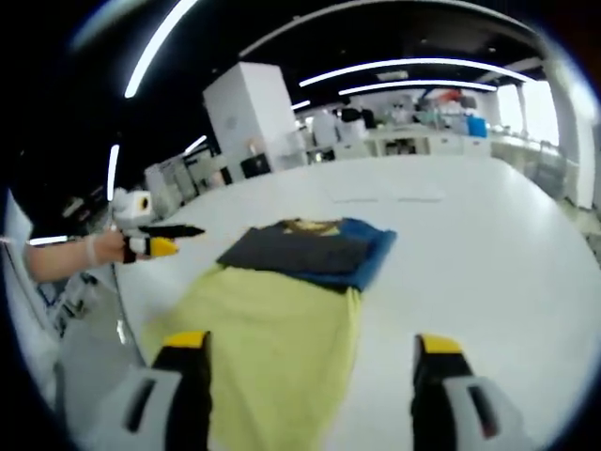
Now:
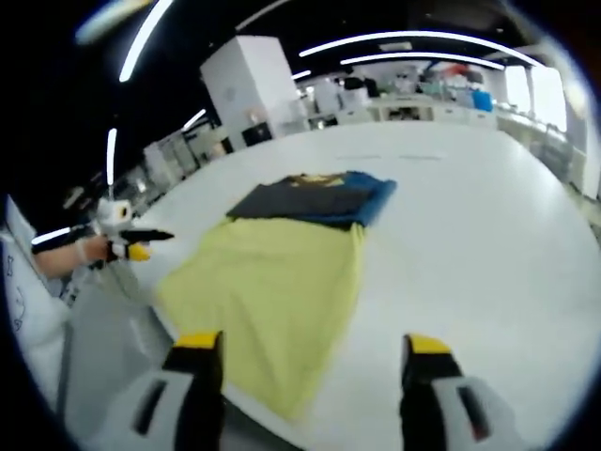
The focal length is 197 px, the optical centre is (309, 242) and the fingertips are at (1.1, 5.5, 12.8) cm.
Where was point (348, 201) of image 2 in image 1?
[344, 259]
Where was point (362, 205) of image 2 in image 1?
[360, 264]
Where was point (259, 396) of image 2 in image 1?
out of view
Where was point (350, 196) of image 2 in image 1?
[346, 253]
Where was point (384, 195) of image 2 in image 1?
[383, 249]
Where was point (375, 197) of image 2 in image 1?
[373, 253]
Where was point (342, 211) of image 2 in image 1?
[337, 271]
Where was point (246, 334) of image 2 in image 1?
[234, 399]
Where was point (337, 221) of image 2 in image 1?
[332, 282]
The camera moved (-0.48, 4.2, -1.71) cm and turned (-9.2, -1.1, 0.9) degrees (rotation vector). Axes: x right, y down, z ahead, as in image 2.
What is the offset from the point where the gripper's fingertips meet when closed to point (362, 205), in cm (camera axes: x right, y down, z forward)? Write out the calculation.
In image 1: (360, 264)
Lens distortion: too large to triangulate
Depth by eye ≈ 29.5 cm
Right of the camera ≈ 8.3 cm
Down from the camera ≈ -5.8 cm
From the fingertips = (right, down, depth) − fingertips = (8.3, -5.8, 29.5) − (1.1, 5.5, 12.8) = (7.2, -11.3, 16.7) cm
Is that point where the fingertips would close? no
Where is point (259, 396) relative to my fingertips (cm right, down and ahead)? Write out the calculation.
In image 1: out of view, so can't triangulate
Depth by eye ≈ 13.6 cm
Right of the camera ≈ -4.5 cm
Down from the camera ≈ 14.0 cm
From the fingertips = (right, down, depth) − fingertips = (-4.5, 14.0, 13.6) − (1.1, 5.5, 12.8) = (-5.6, 8.5, 0.8) cm
Is that point where the fingertips would close? no
